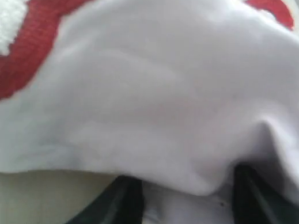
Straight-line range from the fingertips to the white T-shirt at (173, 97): 4.3 centimetres.
